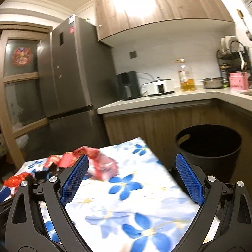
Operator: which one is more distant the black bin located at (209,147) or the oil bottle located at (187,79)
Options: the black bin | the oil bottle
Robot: the oil bottle
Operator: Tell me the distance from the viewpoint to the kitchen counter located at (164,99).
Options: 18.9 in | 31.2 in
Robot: 31.2 in
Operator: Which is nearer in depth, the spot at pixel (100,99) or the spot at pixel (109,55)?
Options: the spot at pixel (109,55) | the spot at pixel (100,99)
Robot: the spot at pixel (100,99)
